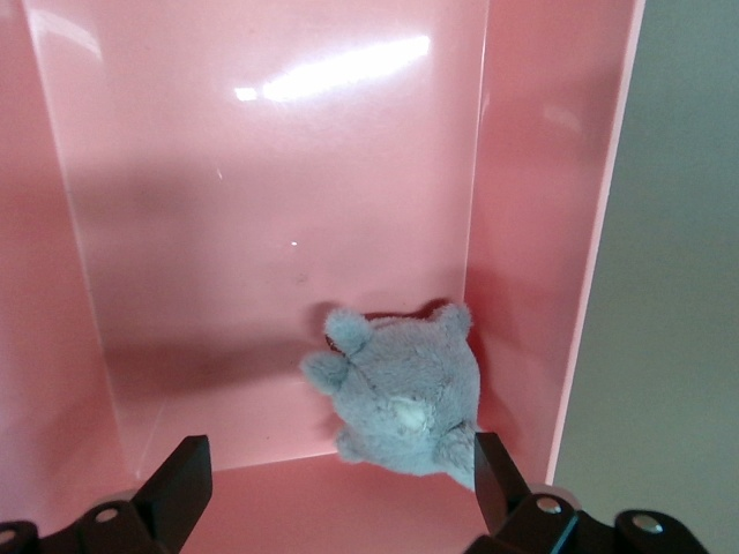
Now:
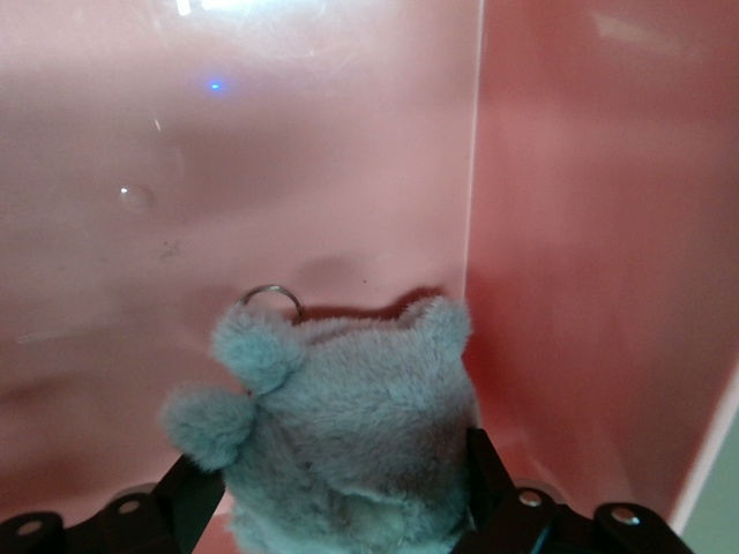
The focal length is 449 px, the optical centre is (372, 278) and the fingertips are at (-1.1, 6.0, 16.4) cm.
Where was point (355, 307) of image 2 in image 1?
[399, 311]
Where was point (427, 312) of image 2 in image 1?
[443, 312]
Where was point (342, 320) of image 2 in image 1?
[393, 318]
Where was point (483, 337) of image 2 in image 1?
[475, 328]
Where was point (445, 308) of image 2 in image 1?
[453, 309]
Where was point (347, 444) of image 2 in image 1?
[394, 376]
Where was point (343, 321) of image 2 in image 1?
[393, 318]
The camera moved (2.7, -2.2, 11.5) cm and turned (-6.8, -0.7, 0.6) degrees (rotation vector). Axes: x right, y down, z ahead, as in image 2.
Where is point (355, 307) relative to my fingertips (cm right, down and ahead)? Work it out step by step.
Match in image 1: (399, 311)
Lens distortion: small
Without the rotation = (399, 311) rotated by (6.8, 0.7, -0.6) degrees = (405, 257)
Parallax in x = 405 - 355 = 50 px
Pixels from centre = 405 - 372 = 33 px
Depth = (focal length * move right - pixels from centre * move ahead) / parallax = (449 * 2.7 - 33 * 11.5) / 50 = (1212.3 - 379.5) / 50 = 832.8 / 50 = 16.7 cm
Right of the camera = (x - centre x) * depth / focal length = (355 - 372) * 16.7 / 449 = -0.6 cm
Down from the camera = (y - centre y) * depth / focal length = (307 - 278) * 16.7 / 449 = 1.1 cm
From the fingertips = (right, down, depth) - fingertips = (-0.6, 1.1, 16.7) - (-1.1, 6.0, 16.4) = (0.5, -4.9, 0.3) cm
Would closing now pinch that exact spot? no
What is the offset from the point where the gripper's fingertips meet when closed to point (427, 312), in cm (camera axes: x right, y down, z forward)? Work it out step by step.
Match in image 1: (443, 312)
Lens distortion: small
Without the rotation = (443, 312) rotated by (6.8, 0.7, -0.6) degrees = (449, 258)
Parallax in y = 258 - 312 = -54 px
Pixels from centre = 258 - 278 = -20 px
Depth = (focal length * move down - pixels from centre * move ahead) / parallax = (449 * (-2.2) - (-20) * 11.5) / (-54) = (-987.8 - (-230)) / (-54) = -757.8 / (-54) = 14.0 cm
Right of the camera = (x - centre x) * depth / focal length = (427 - 372) * 14.0 / 449 = 1.7 cm
Down from the camera = (y - centre y) * depth / focal length = (312 - 278) * 14.0 / 449 = 1.1 cm
From the fingertips = (right, down, depth) - fingertips = (1.7, 1.1, 14.0) - (-1.1, 6.0, 16.4) = (2.8, -4.9, -2.4) cm
Would closing now pinch that exact spot? no
